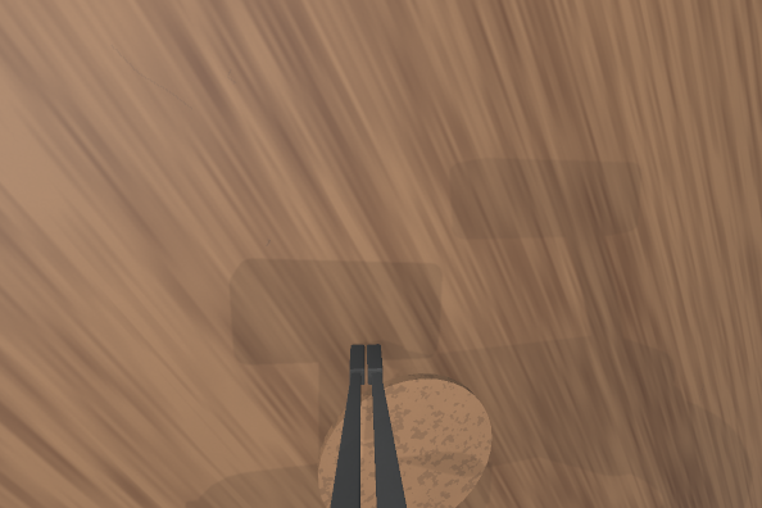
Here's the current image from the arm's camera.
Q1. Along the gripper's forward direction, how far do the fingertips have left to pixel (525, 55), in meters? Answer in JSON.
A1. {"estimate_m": 0.023}

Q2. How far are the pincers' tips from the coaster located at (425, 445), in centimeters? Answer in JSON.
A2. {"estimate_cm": 6.0}

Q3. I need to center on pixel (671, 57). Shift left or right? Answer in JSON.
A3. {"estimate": "right"}

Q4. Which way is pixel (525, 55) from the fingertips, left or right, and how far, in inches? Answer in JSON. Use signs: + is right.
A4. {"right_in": 2.6}

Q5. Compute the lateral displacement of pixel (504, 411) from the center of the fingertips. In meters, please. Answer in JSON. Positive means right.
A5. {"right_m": 0.071}

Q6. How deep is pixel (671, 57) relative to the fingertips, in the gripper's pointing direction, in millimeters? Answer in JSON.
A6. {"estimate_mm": 39}

